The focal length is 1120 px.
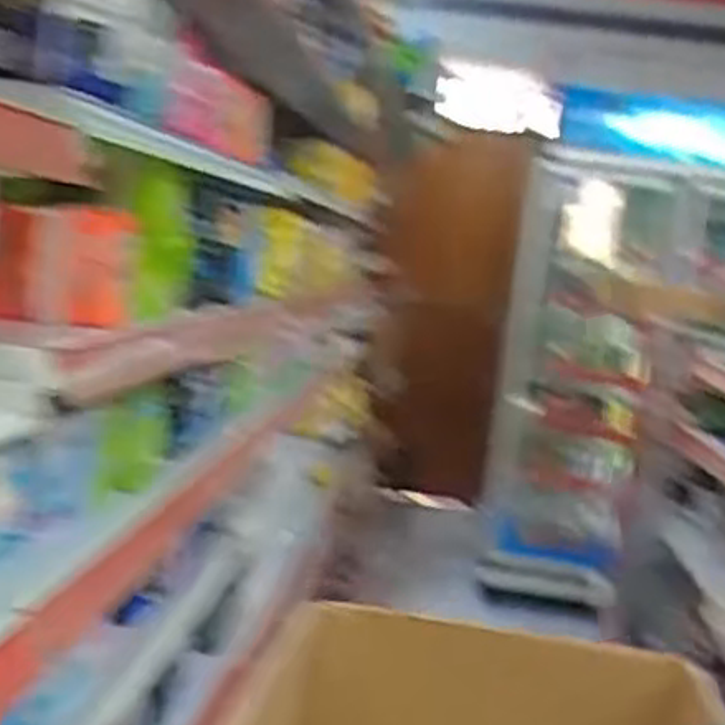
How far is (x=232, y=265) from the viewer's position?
1.354 meters

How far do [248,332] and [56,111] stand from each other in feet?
1.993

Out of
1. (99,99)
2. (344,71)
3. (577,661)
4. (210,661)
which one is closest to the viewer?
(577,661)

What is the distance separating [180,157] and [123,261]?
127mm

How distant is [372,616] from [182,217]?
59.9 cm

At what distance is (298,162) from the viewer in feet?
7.035

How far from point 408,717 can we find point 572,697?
104 mm

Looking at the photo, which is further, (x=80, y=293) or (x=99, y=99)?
(x=80, y=293)

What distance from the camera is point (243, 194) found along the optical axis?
131.2cm

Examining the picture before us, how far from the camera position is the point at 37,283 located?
0.877 m

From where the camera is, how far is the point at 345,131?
2.247m

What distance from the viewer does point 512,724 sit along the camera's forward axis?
71.0 centimetres

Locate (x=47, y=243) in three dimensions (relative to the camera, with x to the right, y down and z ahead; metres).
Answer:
(-0.245, -0.092, 0.870)

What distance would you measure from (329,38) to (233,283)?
0.657 m

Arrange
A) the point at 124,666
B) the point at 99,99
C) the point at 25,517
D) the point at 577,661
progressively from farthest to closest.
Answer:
1. the point at 124,666
2. the point at 25,517
3. the point at 99,99
4. the point at 577,661

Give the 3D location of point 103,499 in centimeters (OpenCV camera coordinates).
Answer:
(-25.0, 13.2, 108.5)

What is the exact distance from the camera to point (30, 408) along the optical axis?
0.733 metres

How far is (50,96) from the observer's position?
2.397 ft

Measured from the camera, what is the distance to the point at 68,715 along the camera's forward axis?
1.019m

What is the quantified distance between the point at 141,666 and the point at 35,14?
0.752 metres

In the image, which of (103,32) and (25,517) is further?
(25,517)

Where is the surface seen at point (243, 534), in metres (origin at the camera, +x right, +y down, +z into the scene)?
(-0.178, 0.257, 1.685)

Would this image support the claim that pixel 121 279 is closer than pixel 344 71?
Yes
